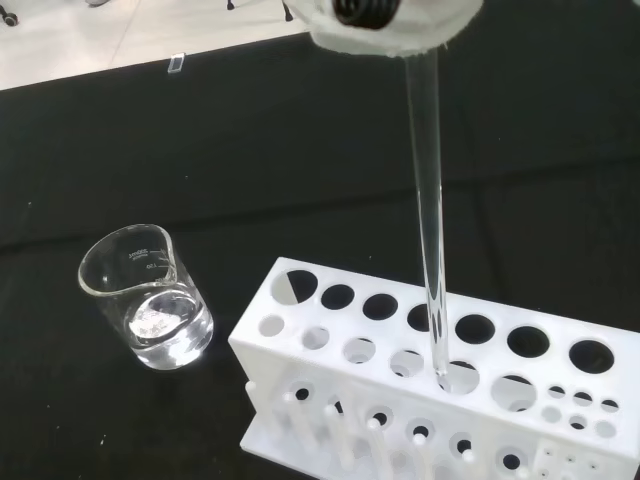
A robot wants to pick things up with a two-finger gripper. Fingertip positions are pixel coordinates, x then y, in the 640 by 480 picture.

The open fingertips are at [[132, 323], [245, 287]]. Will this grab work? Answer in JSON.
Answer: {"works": false, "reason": "finger_hits_object"}

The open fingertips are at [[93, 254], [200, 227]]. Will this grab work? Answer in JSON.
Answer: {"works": false, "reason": "slips"}

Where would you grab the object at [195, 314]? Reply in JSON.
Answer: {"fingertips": [[83, 317], [194, 251]]}

